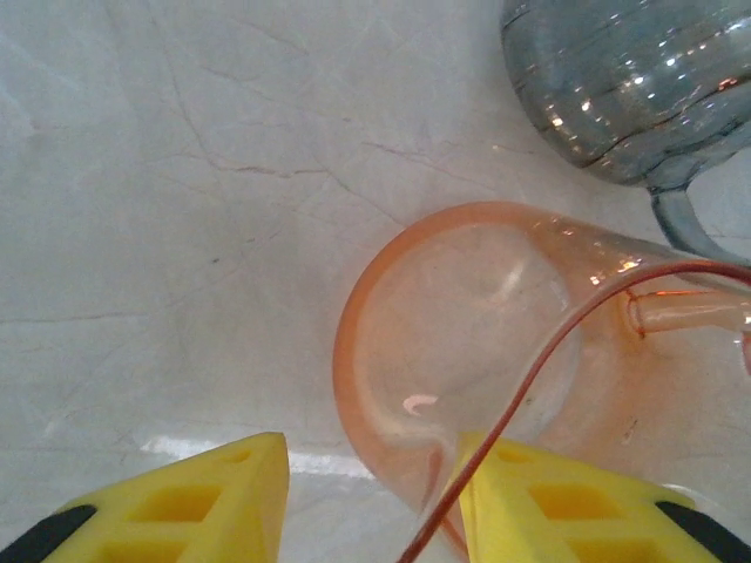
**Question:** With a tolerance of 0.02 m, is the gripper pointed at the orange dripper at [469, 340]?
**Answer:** No.

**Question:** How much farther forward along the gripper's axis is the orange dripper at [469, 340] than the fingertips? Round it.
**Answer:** Around 7 cm.

